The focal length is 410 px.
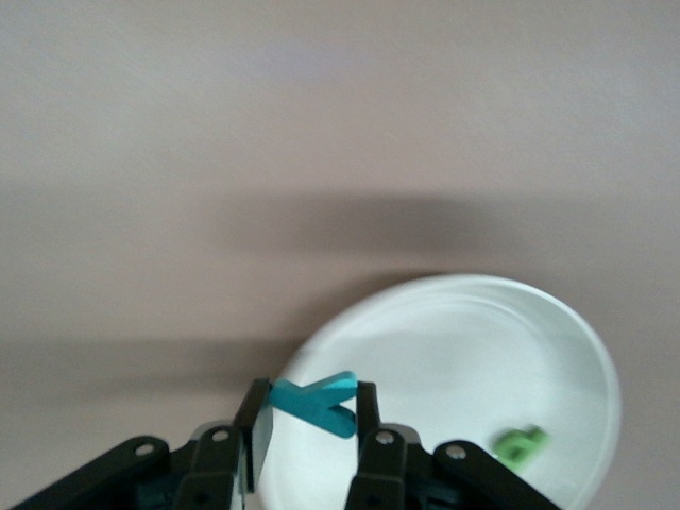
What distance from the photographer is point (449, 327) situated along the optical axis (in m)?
0.226

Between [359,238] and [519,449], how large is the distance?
0.170 m

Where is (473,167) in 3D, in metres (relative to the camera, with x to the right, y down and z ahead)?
(0.068, -0.046, 0.212)

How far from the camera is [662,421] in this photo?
0.273 m

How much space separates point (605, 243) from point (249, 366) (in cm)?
21.3

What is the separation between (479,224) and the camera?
22.1 centimetres

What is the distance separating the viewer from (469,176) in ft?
0.700

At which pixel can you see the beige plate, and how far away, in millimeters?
[478,341], 232 millimeters

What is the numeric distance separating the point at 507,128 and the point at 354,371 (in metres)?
0.151

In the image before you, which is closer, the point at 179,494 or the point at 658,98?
the point at 179,494

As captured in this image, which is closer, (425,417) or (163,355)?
(163,355)

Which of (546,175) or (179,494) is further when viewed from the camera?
(546,175)

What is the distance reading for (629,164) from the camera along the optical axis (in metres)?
0.224

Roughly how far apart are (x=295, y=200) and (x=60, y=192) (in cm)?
10.9

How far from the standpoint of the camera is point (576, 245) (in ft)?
0.761

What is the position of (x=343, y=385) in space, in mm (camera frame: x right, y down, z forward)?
(0, 49, 157)

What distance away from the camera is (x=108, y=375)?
214 mm

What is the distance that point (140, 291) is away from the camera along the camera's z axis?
0.205m
